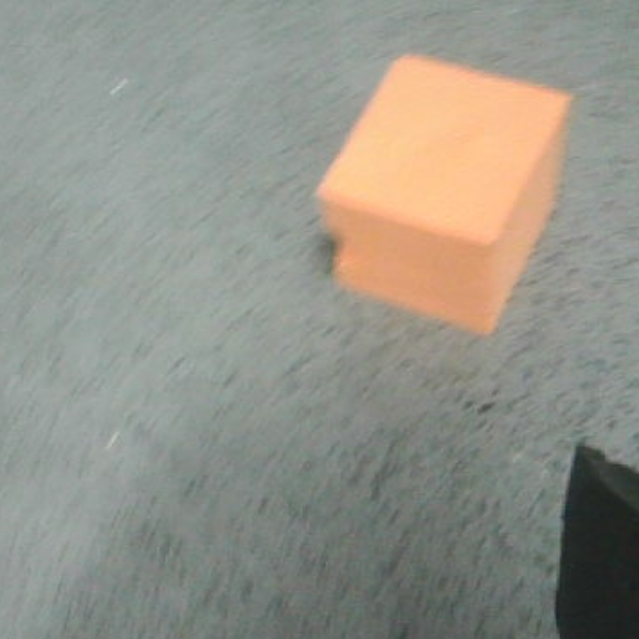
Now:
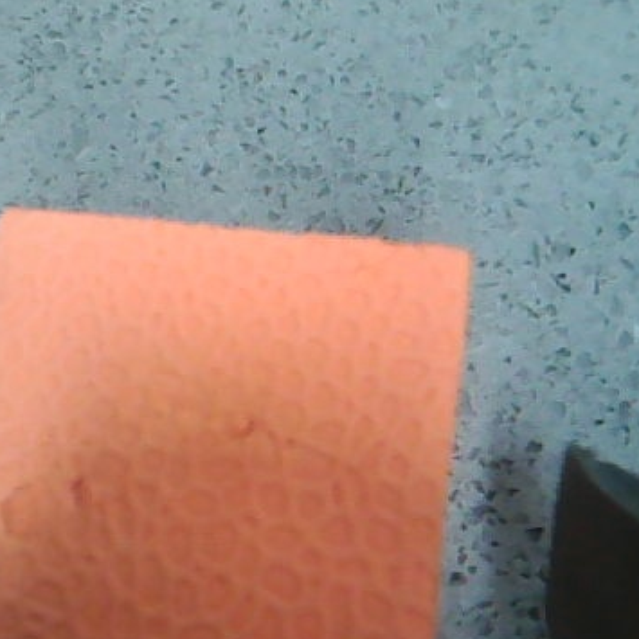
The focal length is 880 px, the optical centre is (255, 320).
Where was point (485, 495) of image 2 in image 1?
[552, 253]
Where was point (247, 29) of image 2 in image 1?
[488, 38]
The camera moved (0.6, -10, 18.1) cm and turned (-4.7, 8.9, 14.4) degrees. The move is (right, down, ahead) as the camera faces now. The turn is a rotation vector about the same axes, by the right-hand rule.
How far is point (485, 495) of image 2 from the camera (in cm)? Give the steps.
Match in image 1: (552, 253)
Lens distortion: small
With the camera's turn undone = (552, 253) rotated by (4.7, -8.9, -14.4) degrees = (376, 131)
Disparity in y = 131 − 495 = -364 px
Pixels from centre = 131 − 320 = -189 px
Depth = (focal length × move down − pixels from centre × move ahead) / disparity = (880 × (-10) − (-189) × 18.1) / (-364) = (-8800 − (-3420.9)) / (-364) = -5379.1 / (-364) = 14.8 cm
